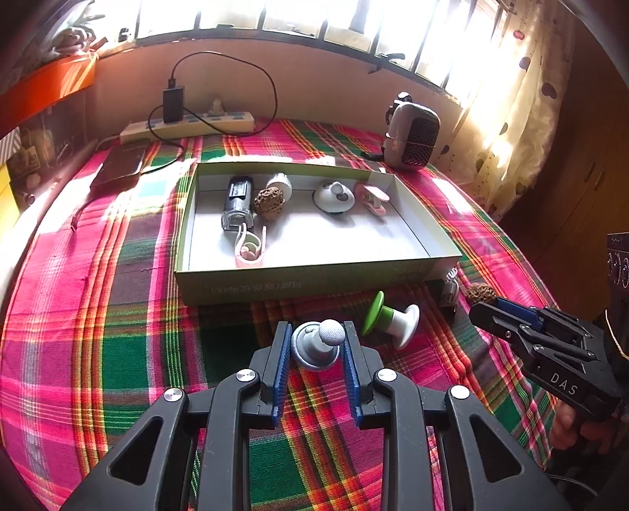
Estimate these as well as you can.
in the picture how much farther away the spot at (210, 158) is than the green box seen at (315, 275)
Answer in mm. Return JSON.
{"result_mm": 129}
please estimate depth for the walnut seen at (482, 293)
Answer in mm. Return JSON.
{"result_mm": 156}
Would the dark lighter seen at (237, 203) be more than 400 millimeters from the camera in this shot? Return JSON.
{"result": false}
